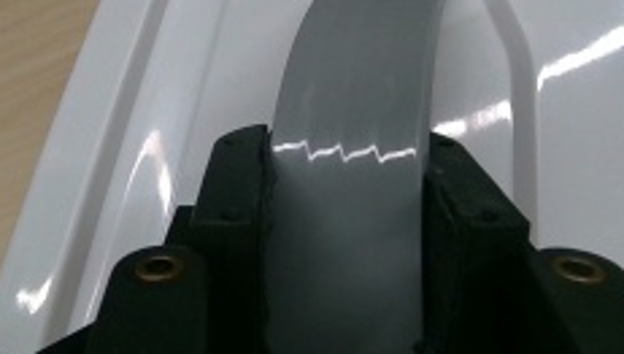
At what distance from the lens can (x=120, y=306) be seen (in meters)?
0.065

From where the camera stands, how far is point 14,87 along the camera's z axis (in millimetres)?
307

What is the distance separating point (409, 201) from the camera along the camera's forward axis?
0.088 m

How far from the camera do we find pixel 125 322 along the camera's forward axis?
6.2cm

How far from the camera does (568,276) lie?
0.233ft

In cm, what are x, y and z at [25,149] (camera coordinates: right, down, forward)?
(-14.6, -1.4, 29.0)

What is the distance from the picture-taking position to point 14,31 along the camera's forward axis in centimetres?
32.4

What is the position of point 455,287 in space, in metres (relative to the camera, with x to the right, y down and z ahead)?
(0.018, 0.014, 0.078)

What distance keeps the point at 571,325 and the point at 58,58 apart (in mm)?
311

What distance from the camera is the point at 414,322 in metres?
0.086

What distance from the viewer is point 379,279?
3.41 inches

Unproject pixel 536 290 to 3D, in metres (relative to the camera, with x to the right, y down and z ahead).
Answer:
(0.026, 0.013, 0.070)

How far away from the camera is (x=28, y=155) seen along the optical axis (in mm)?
288
